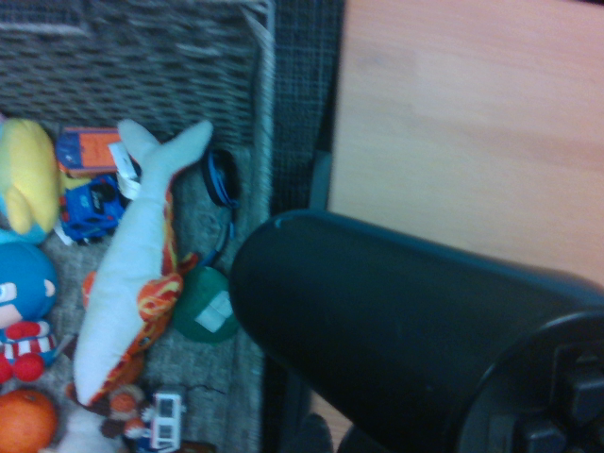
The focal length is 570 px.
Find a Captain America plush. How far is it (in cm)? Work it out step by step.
Pixel: (28, 276)
Endpoints: (28, 243), (28, 381)
Apparent span = 381 - 243 = 138 px
True span: about 15.4 cm
Distance from the camera = focal length * true span / apparent span = 570 * 15.4 / 138 = 63.6 cm
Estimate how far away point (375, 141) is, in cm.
28.4
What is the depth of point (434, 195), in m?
0.284
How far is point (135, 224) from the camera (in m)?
0.620
